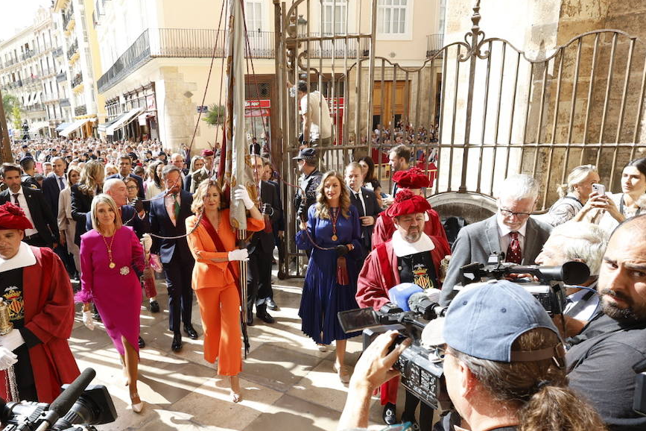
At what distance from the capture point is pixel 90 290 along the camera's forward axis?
373cm

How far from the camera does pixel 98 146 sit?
20374 mm

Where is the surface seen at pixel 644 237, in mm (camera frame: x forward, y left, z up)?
(1888, -1175, -94)

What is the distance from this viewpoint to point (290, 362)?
14.4 feet

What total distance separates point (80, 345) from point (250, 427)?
252 cm

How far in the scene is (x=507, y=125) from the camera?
696 centimetres

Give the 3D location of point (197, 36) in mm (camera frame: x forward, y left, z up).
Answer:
(19065, 5328, 7387)

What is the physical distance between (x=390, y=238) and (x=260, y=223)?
1.11 metres

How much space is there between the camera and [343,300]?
14.1ft

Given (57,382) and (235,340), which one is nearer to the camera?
(57,382)

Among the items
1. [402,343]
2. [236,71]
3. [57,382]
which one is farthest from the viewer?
[236,71]

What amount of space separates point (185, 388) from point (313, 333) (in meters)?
1.32

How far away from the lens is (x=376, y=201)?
5.61m

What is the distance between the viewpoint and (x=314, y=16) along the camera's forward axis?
20.2m

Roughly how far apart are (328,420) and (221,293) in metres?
1.34

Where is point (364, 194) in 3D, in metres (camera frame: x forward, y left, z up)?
(5.44, -0.45, 0.22)

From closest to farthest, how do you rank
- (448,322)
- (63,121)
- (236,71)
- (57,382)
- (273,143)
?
(448,322)
(57,382)
(236,71)
(273,143)
(63,121)

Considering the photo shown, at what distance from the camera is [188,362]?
437cm

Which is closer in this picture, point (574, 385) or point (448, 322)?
point (448, 322)

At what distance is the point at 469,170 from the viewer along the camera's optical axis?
8.18 m

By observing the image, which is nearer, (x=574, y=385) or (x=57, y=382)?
(x=574, y=385)

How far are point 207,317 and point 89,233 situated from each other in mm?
1265

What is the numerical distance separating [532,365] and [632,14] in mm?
6274
